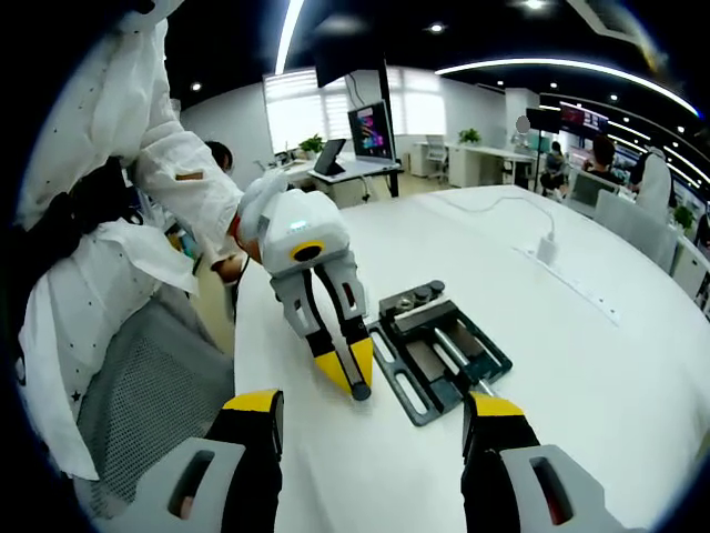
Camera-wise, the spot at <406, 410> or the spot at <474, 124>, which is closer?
spot at <406, 410>

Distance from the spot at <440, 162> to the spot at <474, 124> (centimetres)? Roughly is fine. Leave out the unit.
195

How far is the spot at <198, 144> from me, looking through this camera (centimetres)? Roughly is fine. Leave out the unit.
23

